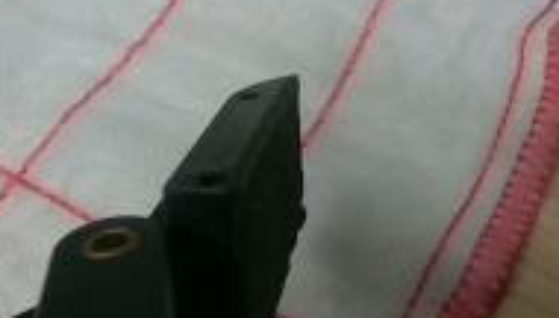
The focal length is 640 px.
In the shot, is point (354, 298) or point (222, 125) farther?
point (354, 298)

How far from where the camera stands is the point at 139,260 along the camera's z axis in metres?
0.068

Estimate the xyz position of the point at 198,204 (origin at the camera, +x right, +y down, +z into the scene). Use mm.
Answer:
(-8, 5, 71)

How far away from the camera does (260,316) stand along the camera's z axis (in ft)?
0.258

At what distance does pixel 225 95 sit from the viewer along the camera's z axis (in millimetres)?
142

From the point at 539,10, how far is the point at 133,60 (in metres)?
0.093

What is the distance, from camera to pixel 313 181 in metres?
0.129

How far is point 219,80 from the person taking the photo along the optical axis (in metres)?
0.144

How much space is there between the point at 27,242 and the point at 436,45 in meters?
0.092

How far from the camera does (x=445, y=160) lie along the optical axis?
0.410 feet

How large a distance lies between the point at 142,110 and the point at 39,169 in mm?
23

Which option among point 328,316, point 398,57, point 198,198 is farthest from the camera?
point 398,57

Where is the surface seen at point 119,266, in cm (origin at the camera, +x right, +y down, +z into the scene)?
(-1.5, 1.0, 6.8)

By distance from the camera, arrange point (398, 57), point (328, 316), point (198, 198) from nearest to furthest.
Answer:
point (198, 198) → point (328, 316) → point (398, 57)

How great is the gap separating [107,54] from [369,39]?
60 millimetres

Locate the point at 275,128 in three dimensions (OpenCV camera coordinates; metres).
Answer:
(0.000, -0.004, 0.085)

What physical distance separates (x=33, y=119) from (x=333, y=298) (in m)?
0.077

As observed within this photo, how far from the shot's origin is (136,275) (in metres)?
0.067

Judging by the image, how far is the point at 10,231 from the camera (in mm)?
137

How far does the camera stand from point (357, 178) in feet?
0.417

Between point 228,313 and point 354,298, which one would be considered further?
point 354,298

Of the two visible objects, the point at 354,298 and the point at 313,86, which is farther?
the point at 313,86

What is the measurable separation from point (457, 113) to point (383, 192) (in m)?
0.023
